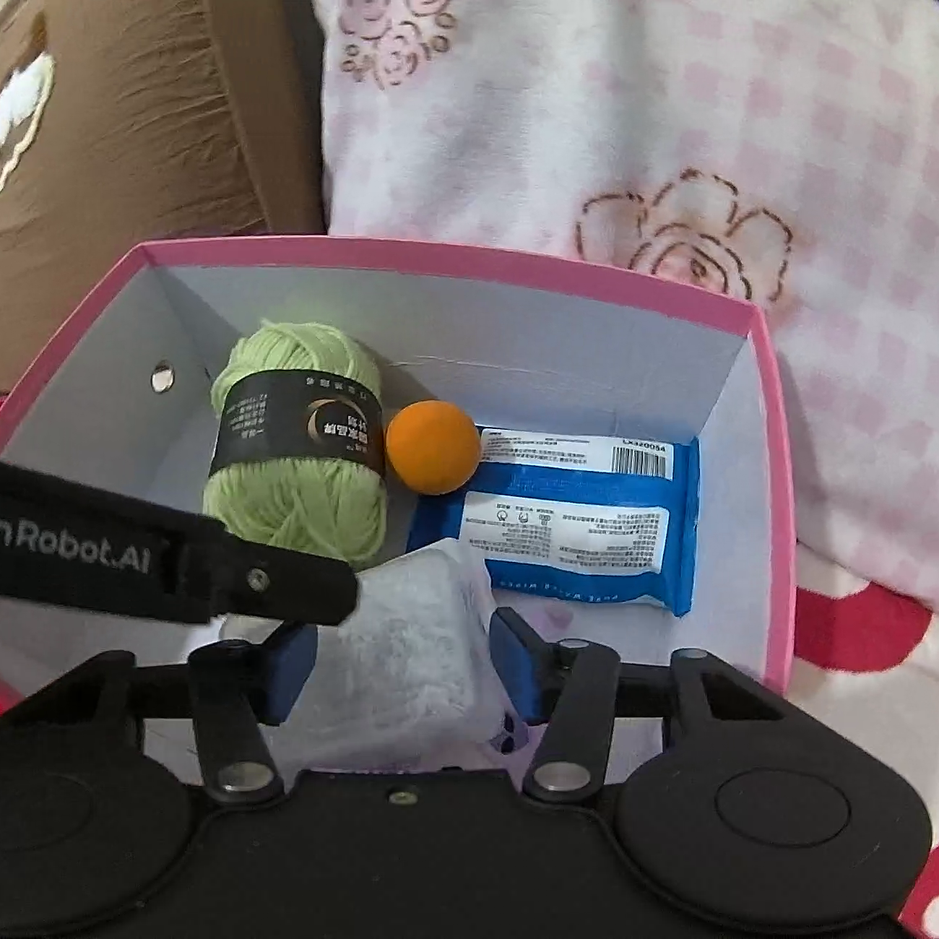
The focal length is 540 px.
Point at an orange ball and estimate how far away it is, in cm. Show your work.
Pixel: (433, 448)
Edges: (386, 447), (482, 447)
Apparent span = 482 - 386 = 96 px
Real span ≈ 3.6 cm
Distance = focal length · real span / apparent span = 540 · 3.6 / 96 = 20.2 cm
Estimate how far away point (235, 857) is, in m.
0.044
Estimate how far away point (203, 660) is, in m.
0.089
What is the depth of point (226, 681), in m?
0.082
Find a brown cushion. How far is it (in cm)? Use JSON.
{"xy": [82, 181], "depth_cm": 21.0}
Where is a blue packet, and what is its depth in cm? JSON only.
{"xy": [581, 521], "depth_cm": 19.2}
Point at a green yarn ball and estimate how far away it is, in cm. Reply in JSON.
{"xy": [299, 448], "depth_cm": 17.5}
